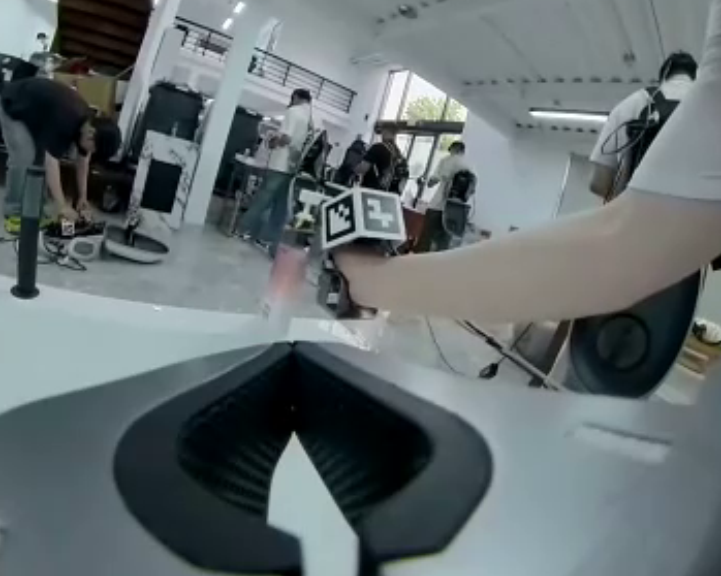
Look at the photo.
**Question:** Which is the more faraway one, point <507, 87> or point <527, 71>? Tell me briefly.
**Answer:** As for point <507, 87> and point <527, 71>, the farther away is point <507, 87>.

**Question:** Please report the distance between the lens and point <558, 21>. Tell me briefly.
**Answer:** Relative to the camera, point <558, 21> sits at a depth of 2.06 metres.

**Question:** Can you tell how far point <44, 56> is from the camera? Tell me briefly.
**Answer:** Along the camera's viewing axis, point <44, 56> is 1.69 metres out.

